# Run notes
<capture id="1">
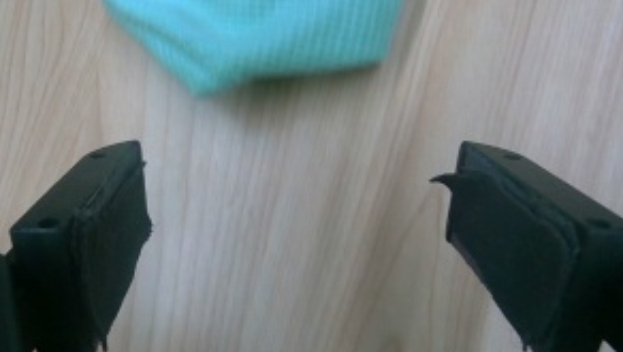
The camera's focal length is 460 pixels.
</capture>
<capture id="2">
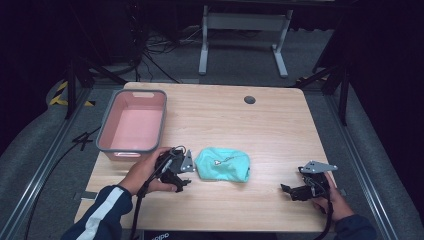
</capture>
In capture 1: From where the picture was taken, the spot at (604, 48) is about 144 mm away.
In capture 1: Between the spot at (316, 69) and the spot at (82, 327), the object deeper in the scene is the spot at (316, 69).
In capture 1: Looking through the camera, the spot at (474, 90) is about 149 mm away.
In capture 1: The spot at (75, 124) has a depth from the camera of 174 mm.
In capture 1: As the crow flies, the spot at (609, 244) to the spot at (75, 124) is 173 mm.
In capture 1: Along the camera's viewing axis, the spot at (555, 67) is 146 mm out.
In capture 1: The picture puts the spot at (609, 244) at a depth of 72 mm.
